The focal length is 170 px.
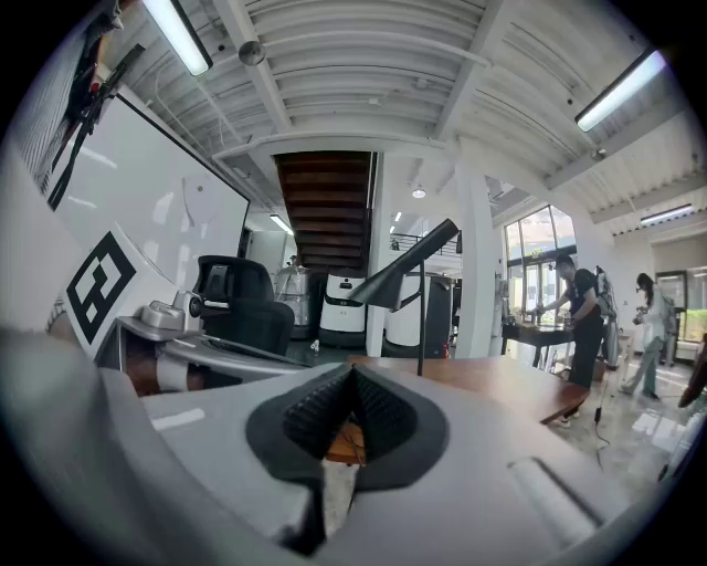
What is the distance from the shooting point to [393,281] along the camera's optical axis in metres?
0.38

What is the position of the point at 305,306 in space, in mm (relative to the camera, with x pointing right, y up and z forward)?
(-721, -367, 2366)

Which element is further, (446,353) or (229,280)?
(446,353)

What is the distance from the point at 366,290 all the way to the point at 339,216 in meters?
2.33

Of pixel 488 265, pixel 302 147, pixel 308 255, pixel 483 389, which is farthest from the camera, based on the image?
pixel 308 255

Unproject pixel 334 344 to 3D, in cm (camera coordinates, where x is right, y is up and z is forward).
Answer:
(-26.9, -81.9, 209.0)

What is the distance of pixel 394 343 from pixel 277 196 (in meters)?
3.09

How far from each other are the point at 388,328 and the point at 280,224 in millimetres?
3303

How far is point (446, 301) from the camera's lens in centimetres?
169.1

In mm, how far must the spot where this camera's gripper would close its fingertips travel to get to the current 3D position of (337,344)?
2132

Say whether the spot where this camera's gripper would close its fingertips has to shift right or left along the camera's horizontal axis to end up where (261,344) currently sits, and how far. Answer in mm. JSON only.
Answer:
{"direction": "left", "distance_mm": 334}

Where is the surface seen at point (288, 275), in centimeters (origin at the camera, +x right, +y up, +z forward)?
(-96.9, 8.6, 235.2)

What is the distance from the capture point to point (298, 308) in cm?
234.5

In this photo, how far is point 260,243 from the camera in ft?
11.76

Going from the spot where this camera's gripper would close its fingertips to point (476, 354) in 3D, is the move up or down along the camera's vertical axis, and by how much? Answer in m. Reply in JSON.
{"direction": "down", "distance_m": 0.587}

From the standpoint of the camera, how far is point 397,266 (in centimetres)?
38.1

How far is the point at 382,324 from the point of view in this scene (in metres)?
1.47

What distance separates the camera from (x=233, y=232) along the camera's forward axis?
1.01m

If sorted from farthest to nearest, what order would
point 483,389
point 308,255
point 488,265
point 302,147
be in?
point 308,255 > point 302,147 > point 488,265 > point 483,389

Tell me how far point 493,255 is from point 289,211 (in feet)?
9.07

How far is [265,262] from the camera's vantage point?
3549 mm

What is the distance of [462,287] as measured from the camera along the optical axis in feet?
4.81

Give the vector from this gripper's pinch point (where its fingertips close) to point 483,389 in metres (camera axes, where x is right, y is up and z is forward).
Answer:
(0.515, -0.375, 0.387)

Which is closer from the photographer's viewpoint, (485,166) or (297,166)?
(485,166)

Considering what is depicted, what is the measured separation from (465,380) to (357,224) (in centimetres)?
256.8

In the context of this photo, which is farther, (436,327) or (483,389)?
(436,327)

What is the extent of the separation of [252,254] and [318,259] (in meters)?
1.69
